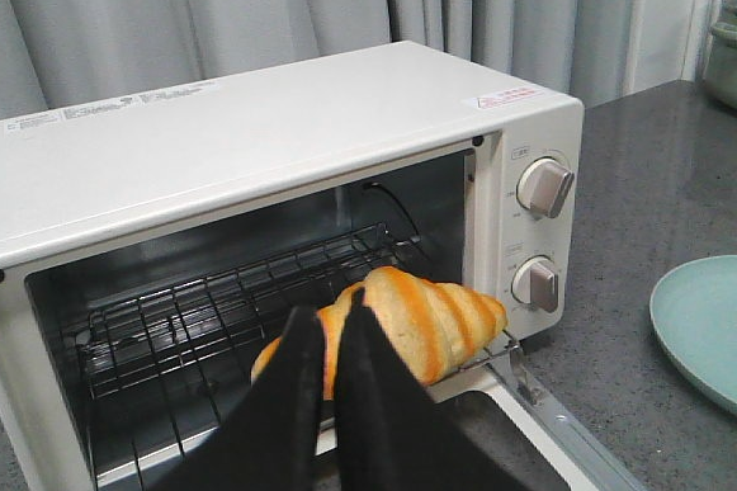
(1) Quick check: fingertips to the oven at pixel (143, 236), along the approach axis, how far in millimetres? Roughly is fine. Answer in a sentence.
Solution: The forward distance from the fingertips along the approach axis to the oven at pixel (143, 236) is 174 mm.
(2) From the tips of the fingers, how far forward along the approach axis is the bread at pixel (436, 325) in millimetres? Roughly is fine. Answer in a sentence.
Solution: Measured along the approach axis, the fingertips are short of the bread at pixel (436, 325) by 191 mm.
(3) What's the left-right separation from the fingertips to the bread at pixel (436, 325) in millimetres? Roughly is fine. Answer in a sentence.
Solution: Measured sideways from the fingers, the position of the bread at pixel (436, 325) is 60 mm to the right.
(4) how far sideways is the oven at pixel (143, 236) from the tool tip
(Unit: millimetres) Roughly is fine. Answer in a sentence.
Solution: Compared with the fingertips, the oven at pixel (143, 236) sits off to the side by 87 mm to the left.
